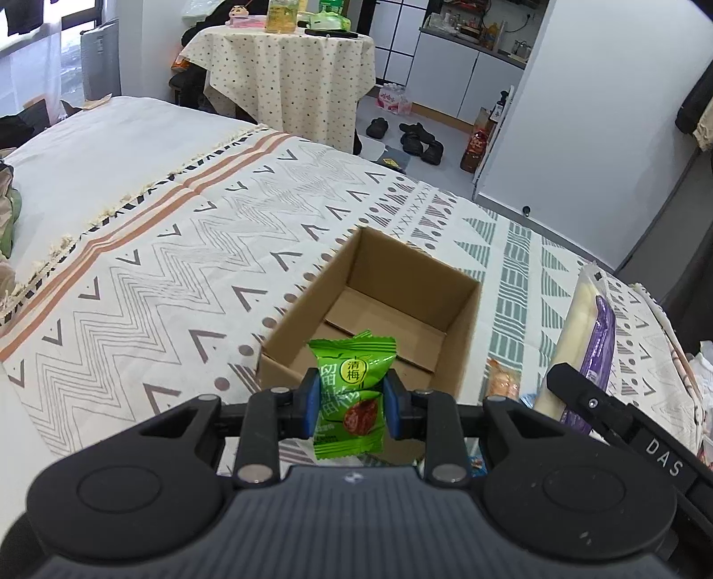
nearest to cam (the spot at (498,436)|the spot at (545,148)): The spot at (498,436)
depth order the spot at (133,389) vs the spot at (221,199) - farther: The spot at (221,199)
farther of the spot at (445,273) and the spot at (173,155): The spot at (173,155)
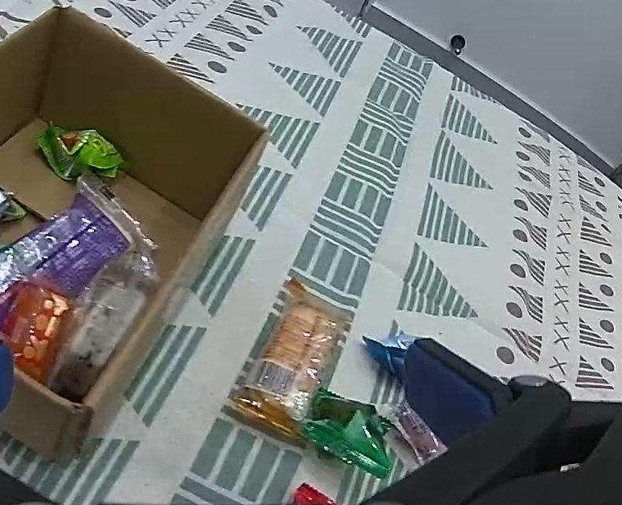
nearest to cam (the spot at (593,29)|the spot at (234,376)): The spot at (234,376)
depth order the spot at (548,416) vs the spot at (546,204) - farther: The spot at (546,204)
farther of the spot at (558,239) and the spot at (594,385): The spot at (558,239)
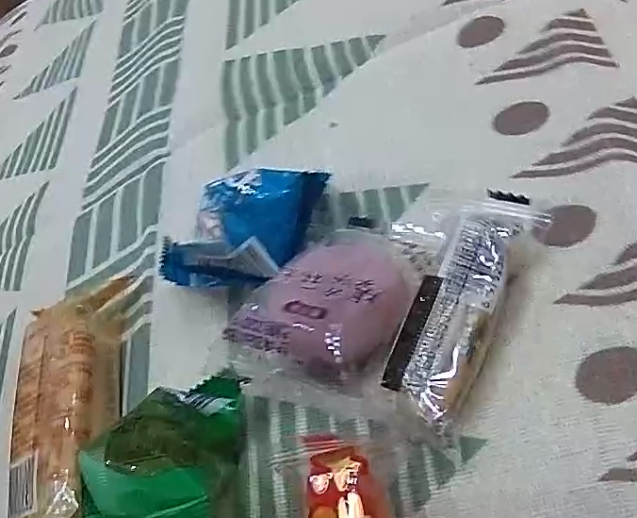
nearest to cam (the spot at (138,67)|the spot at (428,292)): The spot at (428,292)
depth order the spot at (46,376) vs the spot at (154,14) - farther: The spot at (154,14)
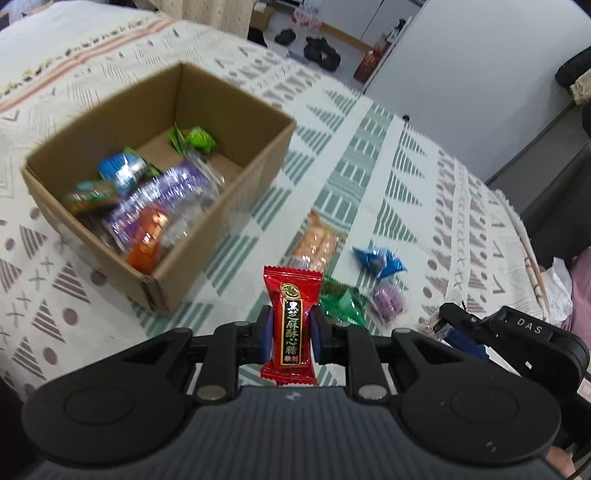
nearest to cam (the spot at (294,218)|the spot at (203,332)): The spot at (203,332)
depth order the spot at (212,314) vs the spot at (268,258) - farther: The spot at (268,258)
